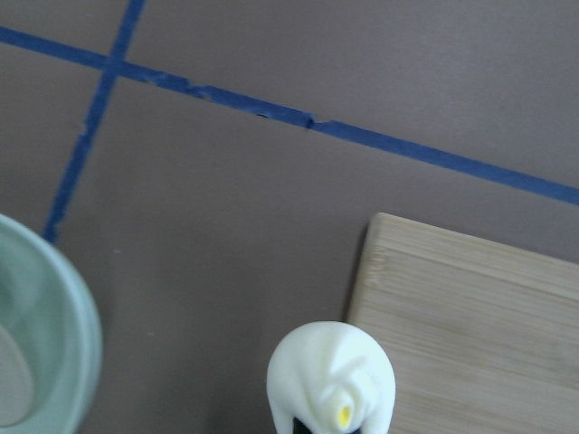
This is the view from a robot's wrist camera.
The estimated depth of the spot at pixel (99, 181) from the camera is 24.4 centimetres.
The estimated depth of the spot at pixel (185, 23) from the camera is 25.9 centimetres.
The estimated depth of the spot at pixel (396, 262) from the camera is 22.9 centimetres.
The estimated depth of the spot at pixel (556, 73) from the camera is 26.4 centimetres.
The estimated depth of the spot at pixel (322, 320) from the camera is 23.8 centimetres.
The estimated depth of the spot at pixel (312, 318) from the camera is 23.8 centimetres.
